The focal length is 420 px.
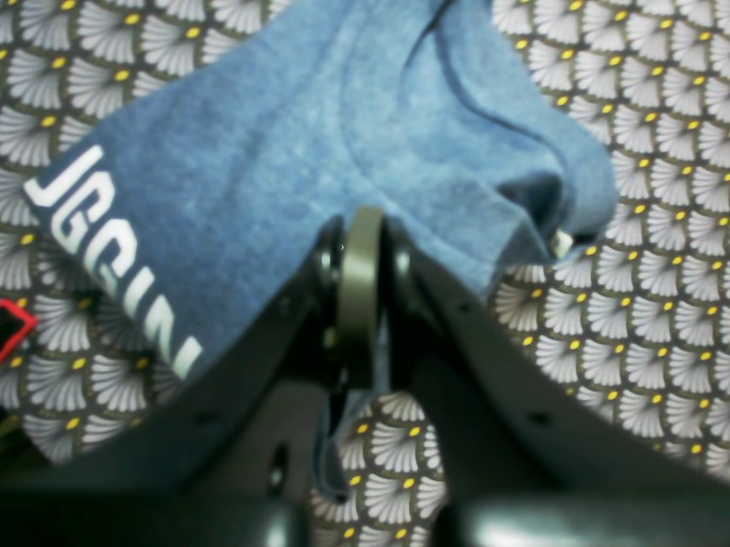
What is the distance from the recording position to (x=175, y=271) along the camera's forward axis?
16.1cm

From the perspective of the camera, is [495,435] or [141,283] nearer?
[495,435]

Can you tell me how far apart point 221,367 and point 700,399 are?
28.4cm

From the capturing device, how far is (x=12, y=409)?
0.200m

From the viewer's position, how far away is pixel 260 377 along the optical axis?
2.63 inches

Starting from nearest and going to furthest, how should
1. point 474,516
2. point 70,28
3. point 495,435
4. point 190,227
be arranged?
point 474,516
point 495,435
point 190,227
point 70,28

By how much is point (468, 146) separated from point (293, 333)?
0.478 ft

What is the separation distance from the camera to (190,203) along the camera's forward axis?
16.2cm

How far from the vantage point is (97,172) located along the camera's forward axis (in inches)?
6.38

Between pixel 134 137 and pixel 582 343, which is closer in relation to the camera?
pixel 134 137

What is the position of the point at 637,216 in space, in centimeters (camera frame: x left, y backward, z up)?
(-15.4, -23.0, 3.2)

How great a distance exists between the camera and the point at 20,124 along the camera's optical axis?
197 mm

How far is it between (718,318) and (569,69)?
169 millimetres

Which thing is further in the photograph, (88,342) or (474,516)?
(88,342)

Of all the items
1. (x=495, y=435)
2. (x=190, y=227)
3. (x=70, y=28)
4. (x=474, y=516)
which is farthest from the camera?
(x=70, y=28)

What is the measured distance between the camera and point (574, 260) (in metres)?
0.227

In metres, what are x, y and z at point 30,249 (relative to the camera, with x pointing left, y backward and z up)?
(0.156, -0.198, 0.011)

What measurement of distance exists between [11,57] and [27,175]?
0.055 m

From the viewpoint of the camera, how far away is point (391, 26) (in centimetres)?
19.3

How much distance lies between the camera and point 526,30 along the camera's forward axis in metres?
0.222

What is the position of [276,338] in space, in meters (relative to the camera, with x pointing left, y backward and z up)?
(0.016, -0.076, -0.012)

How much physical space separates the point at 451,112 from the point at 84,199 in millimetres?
159

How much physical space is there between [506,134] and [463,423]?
0.157 m
